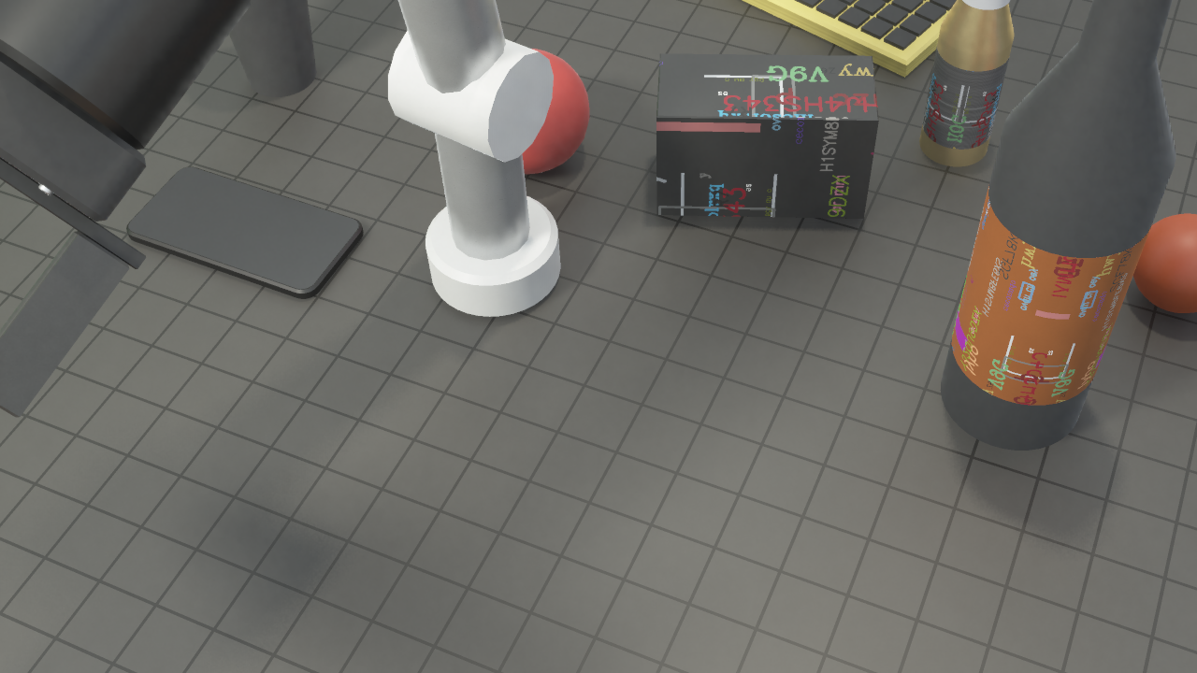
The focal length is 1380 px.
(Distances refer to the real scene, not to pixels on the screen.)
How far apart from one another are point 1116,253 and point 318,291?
0.454 m

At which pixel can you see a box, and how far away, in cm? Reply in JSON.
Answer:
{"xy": [765, 135], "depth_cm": 81.1}

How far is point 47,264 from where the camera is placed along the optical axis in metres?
0.860

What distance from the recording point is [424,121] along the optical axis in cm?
72.6

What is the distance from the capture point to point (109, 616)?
69.6 cm

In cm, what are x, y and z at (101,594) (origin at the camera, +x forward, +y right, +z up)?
(70.5, -25.4, -13.2)

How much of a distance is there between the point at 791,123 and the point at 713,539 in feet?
0.827

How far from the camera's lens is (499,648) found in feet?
2.220

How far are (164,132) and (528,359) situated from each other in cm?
32.9

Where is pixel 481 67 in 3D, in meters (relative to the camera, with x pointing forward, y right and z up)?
(0.692, -0.059, 0.135)

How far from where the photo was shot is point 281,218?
867 millimetres

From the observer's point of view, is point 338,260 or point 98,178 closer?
point 98,178

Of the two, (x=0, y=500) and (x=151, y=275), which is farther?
(x=151, y=275)

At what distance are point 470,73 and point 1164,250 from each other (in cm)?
39.6

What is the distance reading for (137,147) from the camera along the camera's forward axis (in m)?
0.479

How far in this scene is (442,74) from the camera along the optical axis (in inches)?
27.27

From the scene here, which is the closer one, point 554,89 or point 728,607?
point 728,607

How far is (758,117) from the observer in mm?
802
